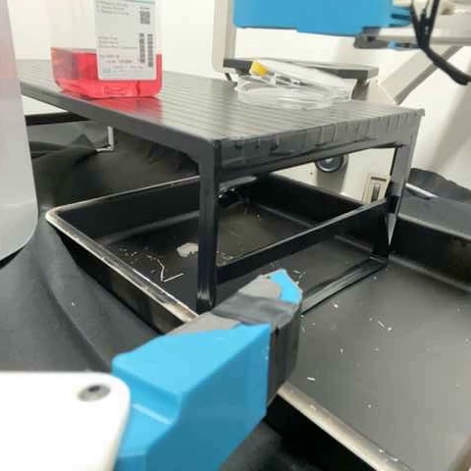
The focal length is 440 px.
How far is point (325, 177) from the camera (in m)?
0.576
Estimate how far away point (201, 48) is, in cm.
85.7
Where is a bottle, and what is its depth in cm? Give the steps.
Position in the image: (105, 51)
Opposite edges: (51, 49), (159, 49)
Span in pixels = 159 - 51 = 108 px
Physical span: about 8.6 cm
Distance = focal length * physical span / span in pixels = 440 * 8.6 / 108 = 35.0 cm
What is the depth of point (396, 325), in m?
0.337
